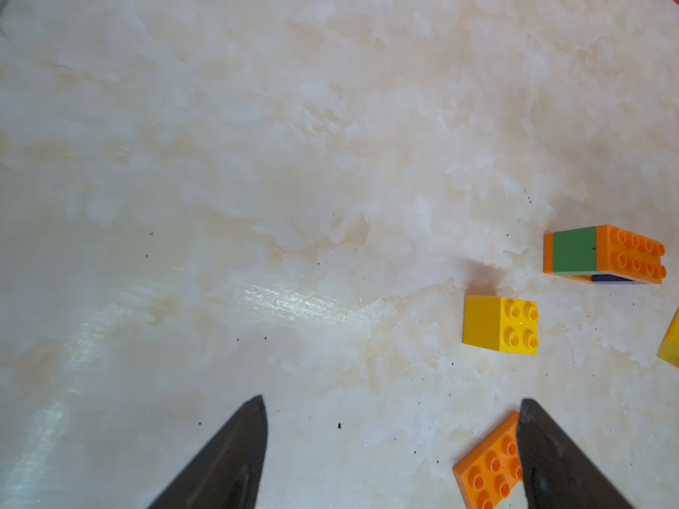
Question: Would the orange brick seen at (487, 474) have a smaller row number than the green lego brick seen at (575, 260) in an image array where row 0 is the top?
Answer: No

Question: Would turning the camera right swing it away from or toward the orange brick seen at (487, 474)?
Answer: Toward

